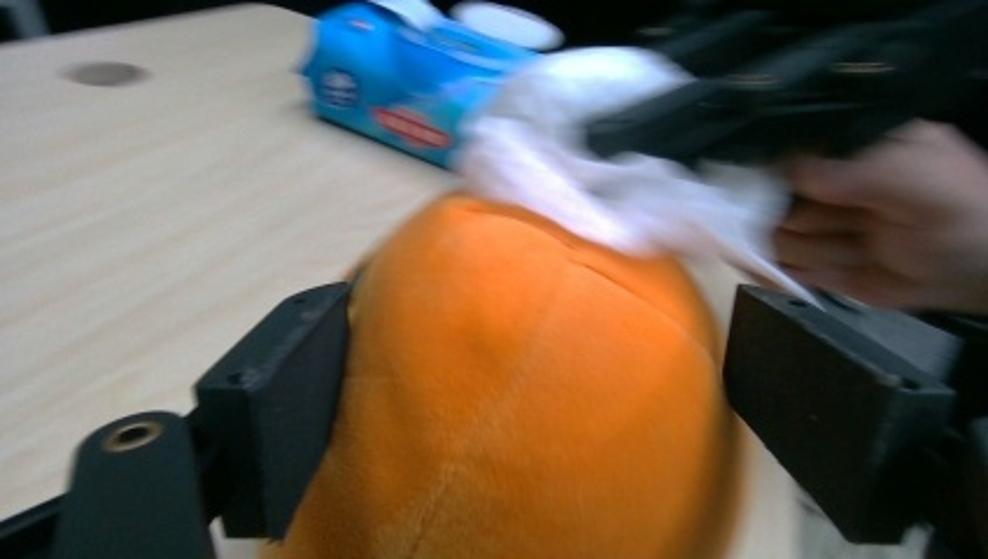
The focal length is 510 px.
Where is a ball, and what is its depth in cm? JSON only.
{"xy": [525, 397], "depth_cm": 7.8}
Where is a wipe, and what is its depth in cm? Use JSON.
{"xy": [583, 175], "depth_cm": 11.1}
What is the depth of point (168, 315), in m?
0.225
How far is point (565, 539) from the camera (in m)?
0.080
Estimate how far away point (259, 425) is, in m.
0.062
